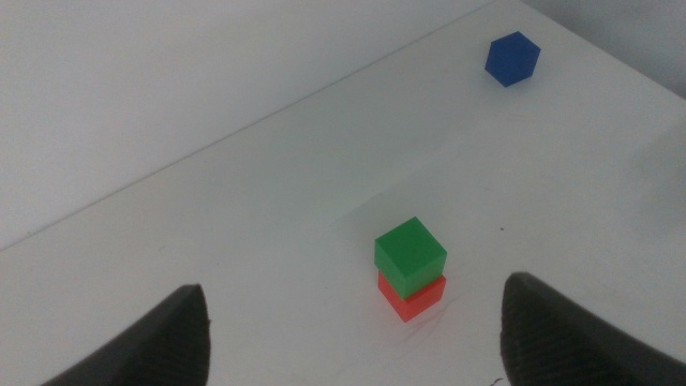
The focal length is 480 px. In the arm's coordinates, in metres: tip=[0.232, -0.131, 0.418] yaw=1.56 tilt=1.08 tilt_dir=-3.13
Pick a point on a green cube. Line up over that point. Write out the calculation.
Green cube: at (408, 255)
Where the gripper would land: below the image
Offset right in the image ≈ 0.039 m
Offset up in the image ≈ 0.188 m
Image right, in the arm's axes = (cos(yaw), sin(yaw)) = (cos(1.56), sin(1.56)) = (0.011, 1.000)
Image up, in the arm's axes = (-sin(yaw), cos(yaw)) = (-1.000, 0.011)
Move = offset right × image right + offset up × image up = 0.039 × (0.011, 1.000) + 0.188 × (-1.000, 0.011) = (-0.188, 0.041) m
Goal = tip + move = (0.232, -0.131) + (-0.188, 0.041) = (0.044, -0.090) m
Distance to move = √((-0.188)² + 0.041²) = 0.192 m
Lined up before moving (within 0.02 m)? 0.192 ≥ 0.02, so no
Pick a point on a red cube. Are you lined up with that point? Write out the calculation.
Red cube: at (413, 297)
Where the gripper would land: below the image
Offset right in the image ≈ 0.042 m
Offset up in the image ≈ 0.172 m
Image right, in the arm's axes = (cos(yaw), sin(yaw)) = (cos(1.56), sin(1.56)) = (0.011, 1.000)
Image up, in the arm's axes = (-sin(yaw), cos(yaw)) = (-1.000, 0.011)
Move = offset right × image right + offset up × image up = 0.042 × (0.011, 1.000) + 0.172 × (-1.000, 0.011) = (-0.172, 0.044) m
Goal = tip + move = (0.232, -0.131) + (-0.172, 0.044) = (0.060, -0.087) m
Distance to move = √((-0.172)² + 0.044²) = 0.178 m
Lined up (within 0.02 m)? 0.178 ≥ 0.02, so no
